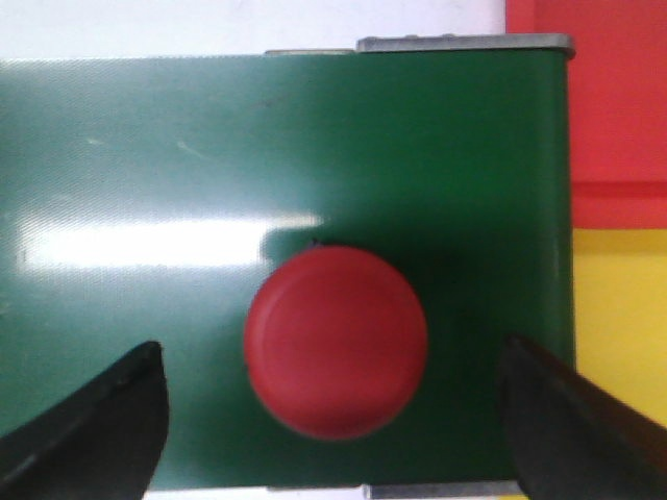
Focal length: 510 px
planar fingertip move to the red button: Left 0.001 m, up 0.009 m.
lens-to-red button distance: 0.121 m.
